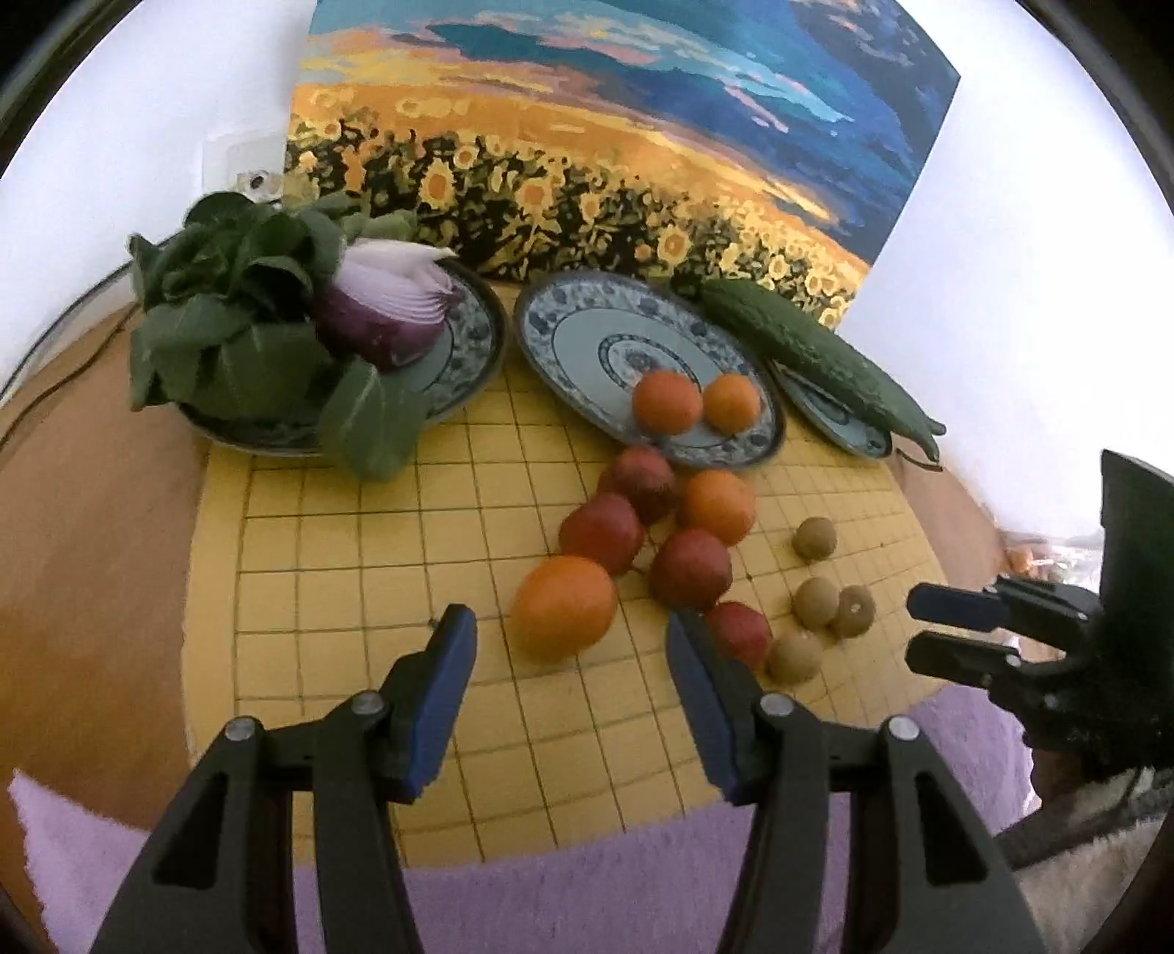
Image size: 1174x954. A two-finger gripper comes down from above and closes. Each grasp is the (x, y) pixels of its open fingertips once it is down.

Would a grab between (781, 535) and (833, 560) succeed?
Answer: Yes

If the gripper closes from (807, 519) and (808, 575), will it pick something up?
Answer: Yes

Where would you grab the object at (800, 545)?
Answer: [[765, 525], [845, 562]]

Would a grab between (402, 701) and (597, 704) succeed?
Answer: No

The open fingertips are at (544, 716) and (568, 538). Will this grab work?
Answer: Yes

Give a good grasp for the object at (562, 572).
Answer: [[496, 570], [613, 667]]

